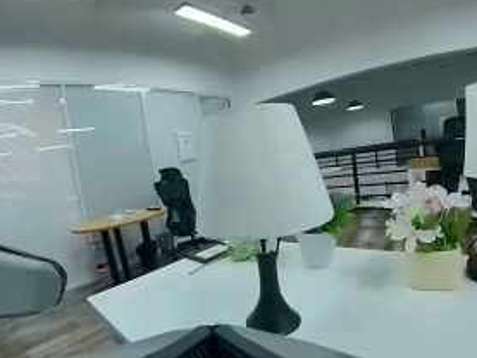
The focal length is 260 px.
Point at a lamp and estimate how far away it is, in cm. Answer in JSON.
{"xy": [262, 188], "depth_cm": 31.0}
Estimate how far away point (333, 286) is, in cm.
51.1
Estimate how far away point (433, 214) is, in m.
0.39
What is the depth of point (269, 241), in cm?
41.6
